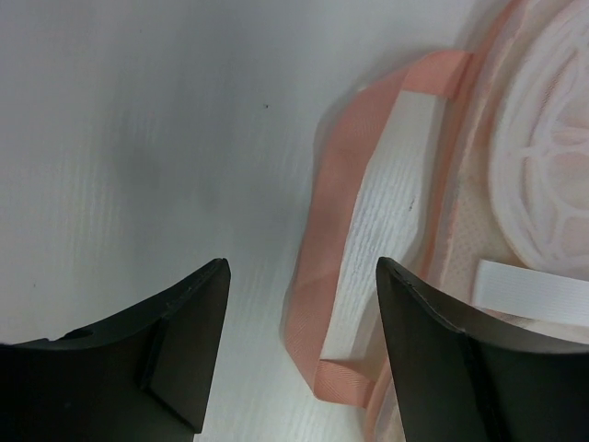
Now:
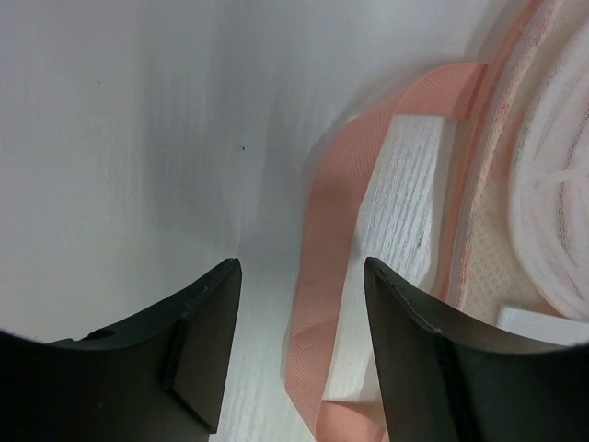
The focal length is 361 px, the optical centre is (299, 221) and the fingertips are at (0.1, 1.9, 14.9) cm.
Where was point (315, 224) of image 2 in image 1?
[325, 183]
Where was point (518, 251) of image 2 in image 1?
[495, 209]
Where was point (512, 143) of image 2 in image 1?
[492, 117]
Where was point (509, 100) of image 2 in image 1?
[490, 82]
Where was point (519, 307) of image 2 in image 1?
[494, 260]
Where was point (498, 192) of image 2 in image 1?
[479, 160]
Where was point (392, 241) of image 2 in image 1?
[388, 204]
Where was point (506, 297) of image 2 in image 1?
[483, 253]
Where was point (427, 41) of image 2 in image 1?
[426, 30]
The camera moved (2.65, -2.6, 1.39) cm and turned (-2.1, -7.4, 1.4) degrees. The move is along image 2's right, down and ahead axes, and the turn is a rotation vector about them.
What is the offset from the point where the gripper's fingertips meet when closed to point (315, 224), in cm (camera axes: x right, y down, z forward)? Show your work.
Match in image 1: (325, 183)
Lens distortion: small
Corrected for the turn = (325, 183) rotated by (2.1, 7.4, -1.4) degrees = (372, 168)
Parallax in x = 372 - 315 = 57 px
Pixels from centre = 372 - 299 = 73 px
Depth = (focal length * move right - pixels from centre * move ahead) / parallax = (361 * 2.65 - 73 * 1.39) / 57 = (956.65 - 101.47) / 57 = 855.18 / 57 = 15.0 cm
Right of the camera = (x - centre x) * depth / focal length = (315 - 299) * 15.0 / 361 = 0.7 cm
Down from the camera = (y - centre y) * depth / focal length = (224 - 221) * 15.0 / 361 = 0.1 cm
From the fingertips = (right, down, depth) - fingertips = (0.7, 0.1, 15.0) - (0.1, 1.9, 14.9) = (0.6, -1.8, 0.1) cm
Between the fingers? maybe
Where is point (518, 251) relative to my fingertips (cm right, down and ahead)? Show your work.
Match in image 1: (495, 209)
Lens distortion: small
Corrected for the turn = (495, 209) rotated by (2.1, 7.4, -1.4) degrees = (560, 188)
Parallax in y = 188 - 251 = -63 px
Pixels from centre = 188 - 221 = -33 px
Depth = (focal length * move down - pixels from centre * move ahead) / parallax = (361 * (-2.6) - (-33) * 1.39) / (-63) = (-938.6 - (-45.87)) / (-63) = -892.73 / (-63) = 14.2 cm
Right of the camera = (x - centre x) * depth / focal length = (518 - 299) * 14.2 / 361 = 8.6 cm
Down from the camera = (y - centre y) * depth / focal length = (251 - 221) * 14.2 / 361 = 1.2 cm
From the fingertips = (right, down, depth) - fingertips = (8.6, 1.2, 14.2) - (0.1, 1.9, 14.9) = (8.5, -0.7, -0.7) cm
Between the fingers? no
